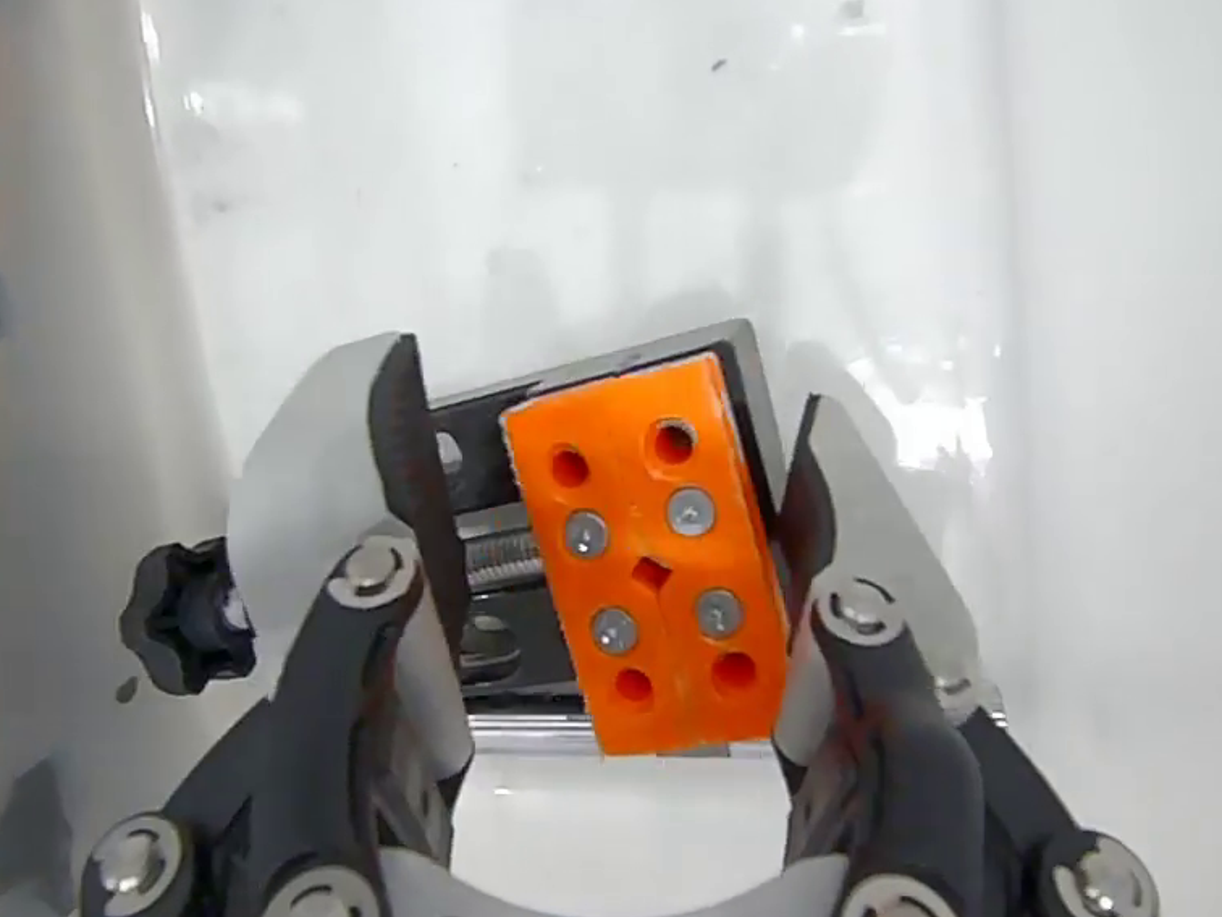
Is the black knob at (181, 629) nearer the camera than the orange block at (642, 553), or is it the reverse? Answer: the orange block
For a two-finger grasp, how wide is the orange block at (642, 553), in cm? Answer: 3.3 centimeters
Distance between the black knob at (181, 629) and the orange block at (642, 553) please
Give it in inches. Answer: 3.6 inches
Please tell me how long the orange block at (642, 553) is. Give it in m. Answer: 0.057 meters
